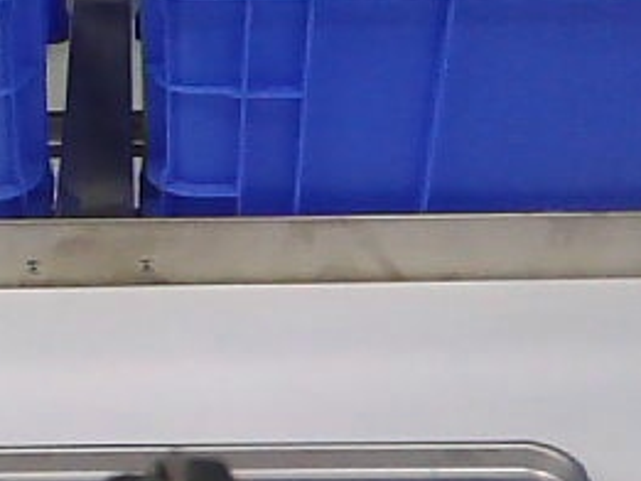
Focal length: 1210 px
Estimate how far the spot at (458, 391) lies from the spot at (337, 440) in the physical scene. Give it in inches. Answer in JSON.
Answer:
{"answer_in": 2.6}
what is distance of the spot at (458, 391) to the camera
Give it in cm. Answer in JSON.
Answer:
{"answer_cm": 52.9}
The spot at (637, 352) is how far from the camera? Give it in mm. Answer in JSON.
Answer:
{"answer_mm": 568}
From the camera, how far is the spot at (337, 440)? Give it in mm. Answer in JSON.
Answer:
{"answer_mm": 491}
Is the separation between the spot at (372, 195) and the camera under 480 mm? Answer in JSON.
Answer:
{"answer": false}
